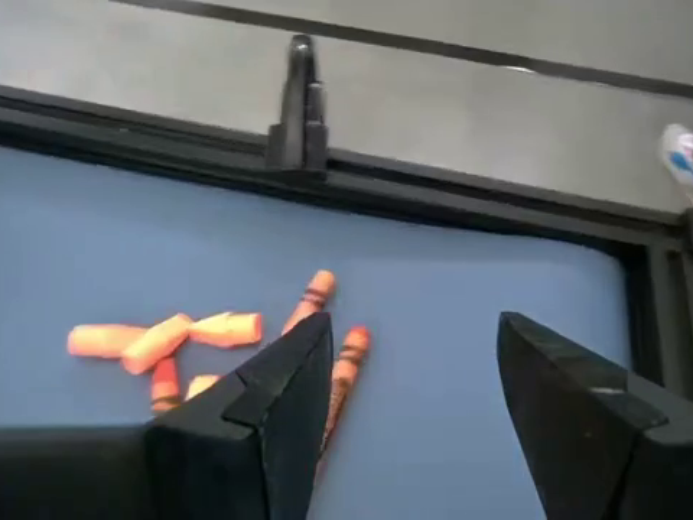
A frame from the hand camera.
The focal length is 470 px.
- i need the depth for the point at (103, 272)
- approximately 18.9cm
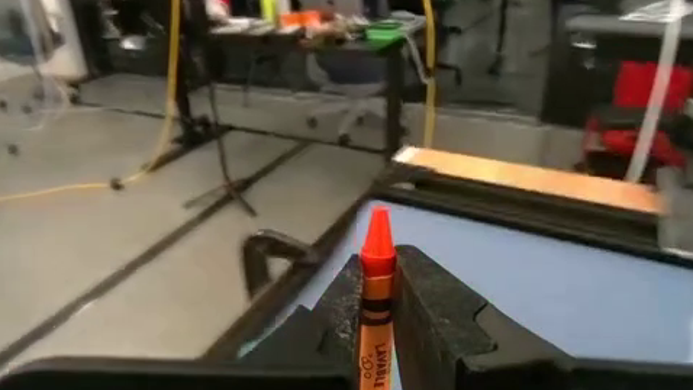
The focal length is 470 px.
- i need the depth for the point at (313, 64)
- approximately 301.5cm
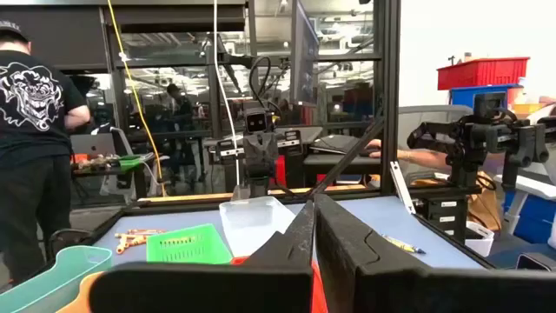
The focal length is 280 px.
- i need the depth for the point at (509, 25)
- approximately 292.8cm
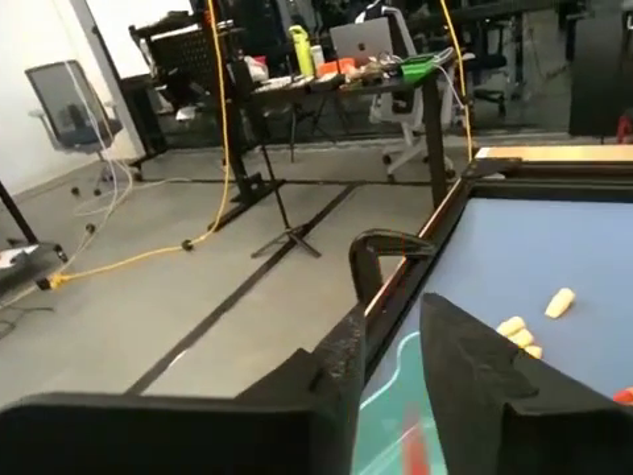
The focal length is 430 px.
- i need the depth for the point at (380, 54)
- approximately 202.2cm
